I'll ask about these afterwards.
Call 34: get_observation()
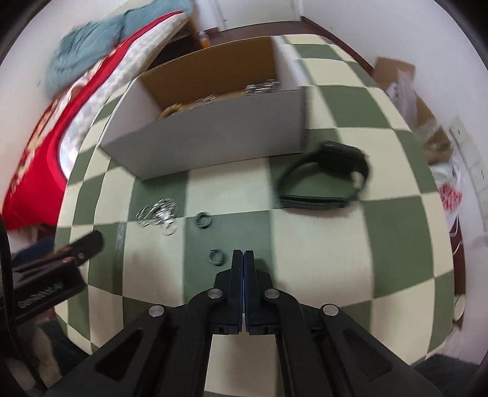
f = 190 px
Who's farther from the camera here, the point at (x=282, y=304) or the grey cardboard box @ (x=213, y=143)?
the grey cardboard box @ (x=213, y=143)

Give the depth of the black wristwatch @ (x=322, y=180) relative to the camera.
approximately 14.7 cm

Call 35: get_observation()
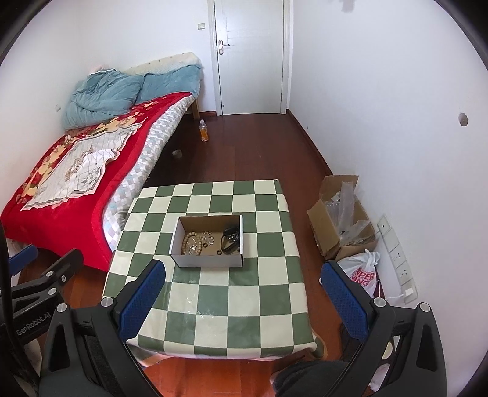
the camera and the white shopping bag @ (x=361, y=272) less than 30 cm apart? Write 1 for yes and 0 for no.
0

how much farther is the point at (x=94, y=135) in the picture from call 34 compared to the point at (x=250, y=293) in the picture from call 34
approximately 19.9 cm

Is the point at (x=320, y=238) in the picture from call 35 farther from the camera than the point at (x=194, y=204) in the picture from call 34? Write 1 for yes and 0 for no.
1

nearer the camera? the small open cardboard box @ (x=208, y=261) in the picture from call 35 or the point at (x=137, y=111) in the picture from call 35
the small open cardboard box @ (x=208, y=261) in the picture from call 35

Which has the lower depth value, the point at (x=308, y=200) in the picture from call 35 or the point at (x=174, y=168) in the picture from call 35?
the point at (x=308, y=200) in the picture from call 35

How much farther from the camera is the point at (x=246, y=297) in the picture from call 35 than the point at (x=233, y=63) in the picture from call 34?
24.9 cm

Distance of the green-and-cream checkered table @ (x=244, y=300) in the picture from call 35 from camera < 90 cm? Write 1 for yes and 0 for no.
1

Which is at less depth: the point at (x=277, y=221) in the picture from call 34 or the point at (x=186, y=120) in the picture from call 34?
the point at (x=186, y=120) in the picture from call 34

